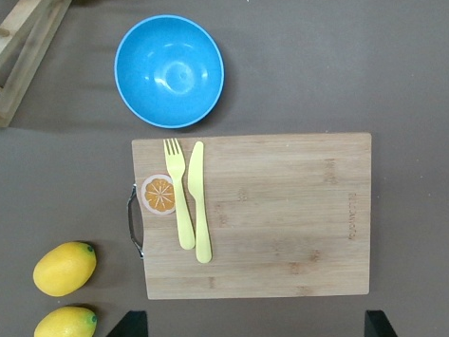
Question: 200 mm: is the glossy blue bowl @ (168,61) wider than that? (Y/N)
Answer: N.

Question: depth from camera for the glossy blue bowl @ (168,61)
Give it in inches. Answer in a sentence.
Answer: The glossy blue bowl @ (168,61) lies at roughly 19.0 in from the camera.

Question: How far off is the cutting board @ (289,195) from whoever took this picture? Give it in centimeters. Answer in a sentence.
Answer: The range from the camera to the cutting board @ (289,195) is 51.7 cm.

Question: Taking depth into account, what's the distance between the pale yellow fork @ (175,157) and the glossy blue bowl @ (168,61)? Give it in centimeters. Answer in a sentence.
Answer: The direct distance between the pale yellow fork @ (175,157) and the glossy blue bowl @ (168,61) works out to 12.7 cm.

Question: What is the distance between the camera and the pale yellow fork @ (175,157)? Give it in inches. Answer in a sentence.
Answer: The distance between the lens and the pale yellow fork @ (175,157) is 19.9 in.

